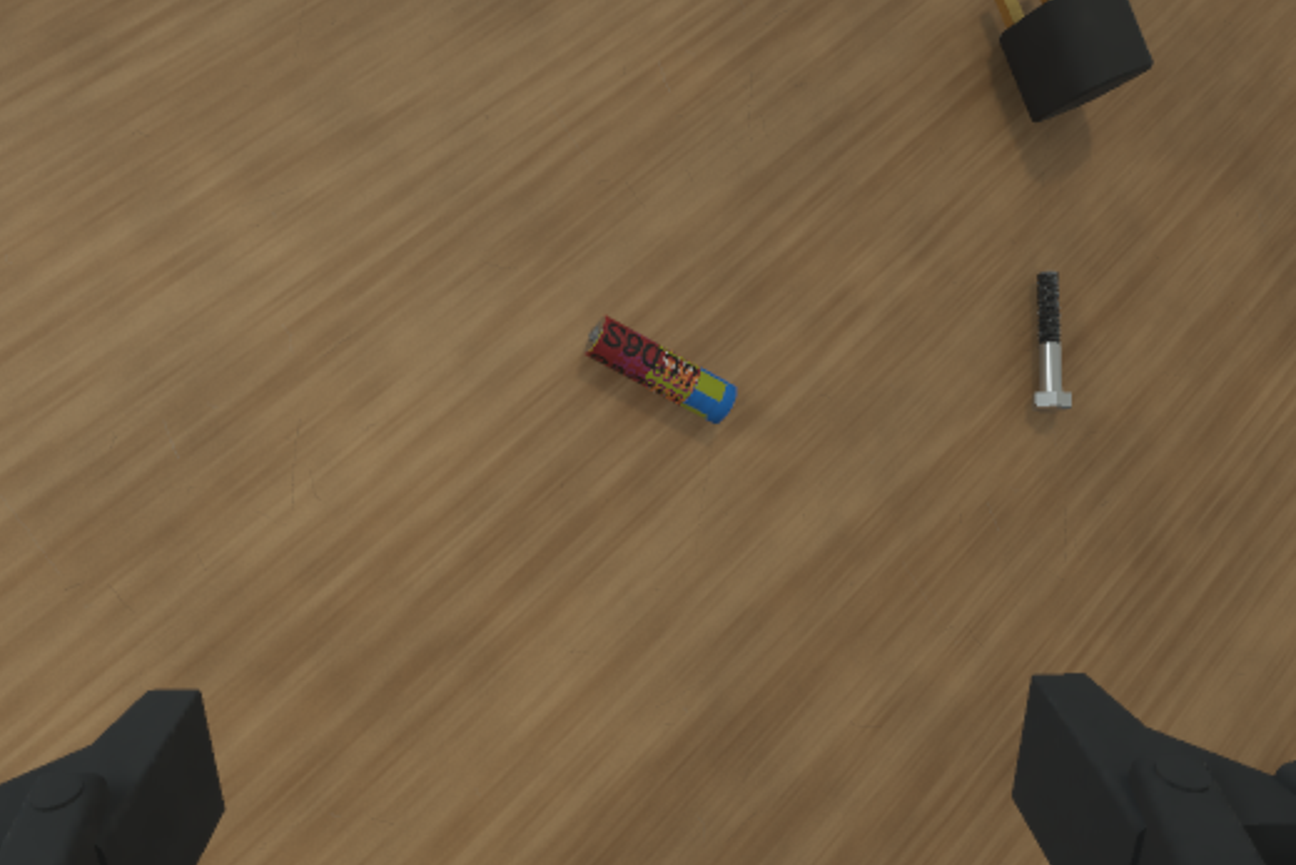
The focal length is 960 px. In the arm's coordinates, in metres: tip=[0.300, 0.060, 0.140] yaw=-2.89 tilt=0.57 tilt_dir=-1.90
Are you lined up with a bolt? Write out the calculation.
Bolt: at (1050, 347)
Going straight down, the gripper lands at: (408, 622)
Offset right in the picture ≈ 0.238 m
Offset up in the picture ≈ 0.091 m
Picture right, in the arm's axes = (cos(yaw), sin(yaw)) = (cos(-2.89), sin(-2.89)) = (-0.969, -0.249)
Picture up, in the arm's axes = (-sin(yaw), cos(yaw)) = (0.249, -0.969)
Move = offset right * picture right + offset up * picture up = 0.238 * (-0.969, -0.249) + 0.091 * (0.249, -0.969) = (-0.208, -0.147) m
Goal = tip + move = (0.300, 0.060) + (-0.208, -0.147) = (0.092, -0.087) m
Length of the move = sqrt((-0.208)^2 + (-0.147)^2) = 0.255 m
Lined up (within 0.02 m)? 0.255 >= 0.02, so no
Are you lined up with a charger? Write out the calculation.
Charger: at (1070, 41)
Going straight down, the gripper lands at: (408, 622)
Offset right in the picture ≈ 0.234 m
Offset up in the picture ≈ 0.199 m
Picture right, in the arm's axes = (cos(yaw), sin(yaw)) = (cos(-2.89), sin(-2.89)) = (-0.969, -0.249)
Picture up, in the arm's axes = (-sin(yaw), cos(yaw)) = (0.249, -0.969)
Move = offset right * picture right + offset up * picture up = 0.234 * (-0.969, -0.249) + 0.199 * (0.249, -0.969) = (-0.177, -0.251) m
Goal = tip + move = (0.300, 0.060) + (-0.177, -0.251) = (0.123, -0.191) m
Length of the move = sqrt((-0.177)^2 + (-0.251)^2) = 0.307 m
Lined up (within 0.02 m)? 0.307 >= 0.02, so no
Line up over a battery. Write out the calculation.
Battery: at (661, 370)
Going straight down, the gripper lands at: (408, 622)
Offset right in the picture ≈ 0.078 m
Offset up in the picture ≈ 0.076 m
Picture right, in the arm's axes = (cos(yaw), sin(yaw)) = (cos(-2.89), sin(-2.89)) = (-0.969, -0.249)
Picture up, in the arm's axes = (-sin(yaw), cos(yaw)) = (0.249, -0.969)
Move = offset right * picture right + offset up * picture up = 0.078 * (-0.969, -0.249) + 0.076 * (0.249, -0.969) = (-0.057, -0.093) m
Goal = tip + move = (0.300, 0.060) + (-0.057, -0.093) = (0.243, -0.033) m
Length of the move = sqrt((-0.057)^2 + (-0.093)^2) = 0.109 m
Lined up already (within 0.02 m)? 0.109 >= 0.02, so no
